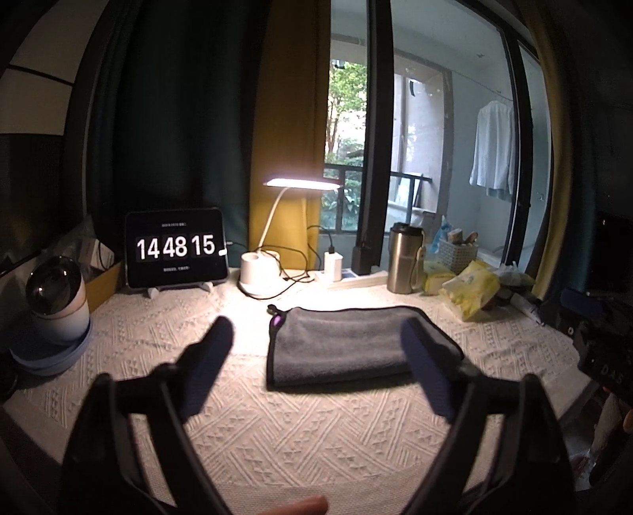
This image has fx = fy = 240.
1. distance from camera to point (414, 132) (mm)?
2397 millimetres.
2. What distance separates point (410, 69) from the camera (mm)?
1805 millimetres.
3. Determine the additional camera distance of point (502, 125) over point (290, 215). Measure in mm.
706 millimetres.
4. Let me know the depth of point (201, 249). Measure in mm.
530 millimetres.
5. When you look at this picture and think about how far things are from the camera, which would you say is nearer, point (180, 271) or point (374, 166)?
Point (180, 271).
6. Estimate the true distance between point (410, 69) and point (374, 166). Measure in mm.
2142 millimetres.
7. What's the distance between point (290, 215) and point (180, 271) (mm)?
290 millimetres.
